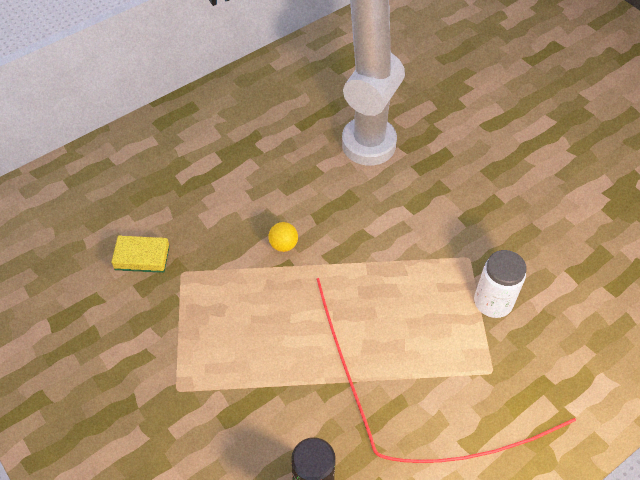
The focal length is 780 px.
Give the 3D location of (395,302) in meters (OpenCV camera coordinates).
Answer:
(0.140, 0.116, 1.456)

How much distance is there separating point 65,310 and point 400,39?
98.7 centimetres

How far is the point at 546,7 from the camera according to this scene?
1.926 metres

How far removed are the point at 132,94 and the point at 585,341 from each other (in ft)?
3.443

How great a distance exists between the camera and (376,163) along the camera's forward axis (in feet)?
5.356

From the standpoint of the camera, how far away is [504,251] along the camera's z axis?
4.492 feet

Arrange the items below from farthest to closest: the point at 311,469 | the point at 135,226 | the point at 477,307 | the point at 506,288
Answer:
the point at 135,226 > the point at 477,307 > the point at 506,288 > the point at 311,469

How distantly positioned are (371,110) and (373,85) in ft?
0.208

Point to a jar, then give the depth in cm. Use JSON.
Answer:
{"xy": [500, 283], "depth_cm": 134.3}

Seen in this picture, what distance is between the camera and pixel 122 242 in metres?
1.493

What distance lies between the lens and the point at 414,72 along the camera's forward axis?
1796mm

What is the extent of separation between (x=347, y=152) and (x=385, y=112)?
0.426ft

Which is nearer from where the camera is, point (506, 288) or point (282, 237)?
point (506, 288)

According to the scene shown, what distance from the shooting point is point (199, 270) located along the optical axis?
4.897 ft

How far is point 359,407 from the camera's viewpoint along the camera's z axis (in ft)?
4.378

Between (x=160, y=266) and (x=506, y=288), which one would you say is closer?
(x=506, y=288)

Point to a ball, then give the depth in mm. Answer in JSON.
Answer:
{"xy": [283, 236], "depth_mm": 1475}

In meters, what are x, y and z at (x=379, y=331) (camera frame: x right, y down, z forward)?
(0.108, 0.166, 1.422)

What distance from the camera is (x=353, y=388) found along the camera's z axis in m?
1.353
